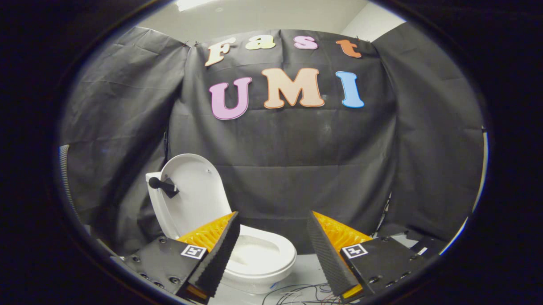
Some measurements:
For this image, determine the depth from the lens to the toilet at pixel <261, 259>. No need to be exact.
428 mm.
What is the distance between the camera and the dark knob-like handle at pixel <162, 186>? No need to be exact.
387 mm.
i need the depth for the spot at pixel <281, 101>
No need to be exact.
779 mm.
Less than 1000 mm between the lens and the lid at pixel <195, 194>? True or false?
True.
